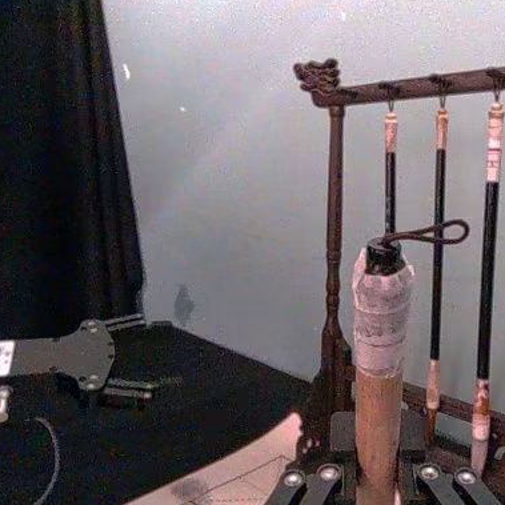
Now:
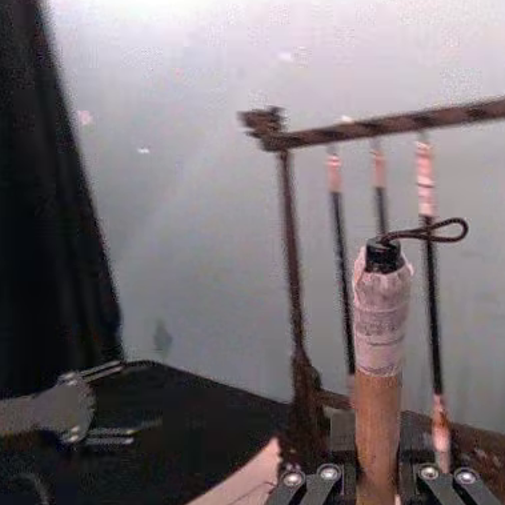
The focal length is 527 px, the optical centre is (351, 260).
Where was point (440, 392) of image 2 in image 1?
[485, 376]
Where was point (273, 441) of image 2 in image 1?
[294, 416]
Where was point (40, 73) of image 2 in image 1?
[85, 21]
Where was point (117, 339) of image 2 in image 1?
[138, 300]
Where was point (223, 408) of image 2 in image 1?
[241, 377]
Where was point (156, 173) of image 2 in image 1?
[194, 132]
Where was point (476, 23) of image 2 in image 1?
out of view
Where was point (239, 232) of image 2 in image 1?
[274, 198]
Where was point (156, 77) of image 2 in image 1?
[203, 31]
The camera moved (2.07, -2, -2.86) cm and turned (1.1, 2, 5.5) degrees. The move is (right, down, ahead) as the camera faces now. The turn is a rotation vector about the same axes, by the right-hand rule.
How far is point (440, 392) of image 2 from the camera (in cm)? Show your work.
Match in image 1: (485, 376)
Lens distortion: small
Without the rotation = (485, 376) rotated by (-1.1, -2, -5.5) degrees = (477, 373)
Shift in x = 477 - 440 = 37 px
Pixels from centre = 477 - 351 = 126 px
Depth = (focal length * move right - pixels from centre * move ahead) / shift = (527 * 2.07 - 126 * (-2.86)) / 37 = (1090.89 - (-360.36)) / 37 = 1451.25 / 37 = 39.2 cm
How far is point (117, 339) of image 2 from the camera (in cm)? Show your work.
Match in image 1: (138, 300)
Lens distortion: small
Without the rotation = (138, 300) rotated by (-1.1, -2, -5.5) degrees = (121, 332)
Shift in y = 332 - 339 = -7 px, too small to triangulate
Estimated depth ~ 102.8 cm
